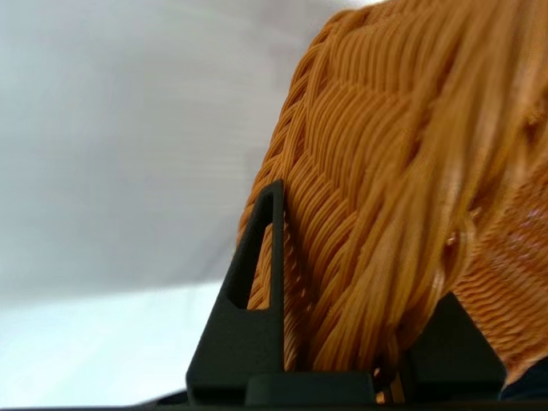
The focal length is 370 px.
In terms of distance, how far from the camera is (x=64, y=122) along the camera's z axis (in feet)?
0.609

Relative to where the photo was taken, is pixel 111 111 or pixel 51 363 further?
pixel 51 363

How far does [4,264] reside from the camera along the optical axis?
0.207m

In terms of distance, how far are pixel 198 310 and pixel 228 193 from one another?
0.358 feet

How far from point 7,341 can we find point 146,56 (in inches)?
7.58

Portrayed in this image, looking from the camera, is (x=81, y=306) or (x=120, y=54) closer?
(x=120, y=54)

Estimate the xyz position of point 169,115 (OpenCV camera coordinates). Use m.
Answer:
(-0.057, -0.050, 0.208)

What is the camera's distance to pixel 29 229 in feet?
0.671

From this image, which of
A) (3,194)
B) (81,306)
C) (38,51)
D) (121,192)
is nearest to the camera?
(38,51)

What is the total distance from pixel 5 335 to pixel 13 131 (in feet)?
0.436

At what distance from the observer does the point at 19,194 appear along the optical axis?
0.193 m

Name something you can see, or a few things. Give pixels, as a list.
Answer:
- braided wicker [382, 228]

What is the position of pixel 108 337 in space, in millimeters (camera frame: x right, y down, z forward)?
(-119, 96, 271)

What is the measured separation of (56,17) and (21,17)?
1.2cm

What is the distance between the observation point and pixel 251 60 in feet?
0.703

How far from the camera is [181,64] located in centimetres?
19.7

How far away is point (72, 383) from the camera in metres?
0.277

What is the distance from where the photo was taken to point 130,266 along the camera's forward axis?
0.815 feet
